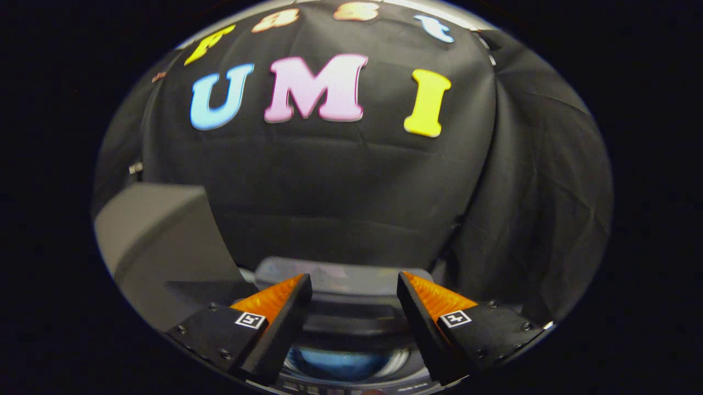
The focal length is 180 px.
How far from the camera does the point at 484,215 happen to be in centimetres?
59.9

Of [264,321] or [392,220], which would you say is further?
[392,220]

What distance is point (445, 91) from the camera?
1.538ft

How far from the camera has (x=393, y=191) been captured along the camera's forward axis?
613mm

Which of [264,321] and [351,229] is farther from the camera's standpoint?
[351,229]

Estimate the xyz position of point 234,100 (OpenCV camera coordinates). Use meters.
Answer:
(-0.445, -0.441, 0.431)

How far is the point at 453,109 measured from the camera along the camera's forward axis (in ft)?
1.649

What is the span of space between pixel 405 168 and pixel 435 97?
0.328 meters

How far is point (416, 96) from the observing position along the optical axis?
484 mm

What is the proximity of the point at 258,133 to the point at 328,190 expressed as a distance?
1.121 ft

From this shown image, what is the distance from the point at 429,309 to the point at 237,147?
2.318 feet

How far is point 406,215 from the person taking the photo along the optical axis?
25.73 inches

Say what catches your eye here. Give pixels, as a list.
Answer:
- grey lid (159, 235)
- washing machine (351, 323)

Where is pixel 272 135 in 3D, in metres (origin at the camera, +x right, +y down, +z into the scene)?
(-0.281, -0.267, 0.513)

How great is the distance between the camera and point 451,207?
65.3 centimetres

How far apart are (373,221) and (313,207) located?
22.3 centimetres

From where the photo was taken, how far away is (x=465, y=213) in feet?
2.226
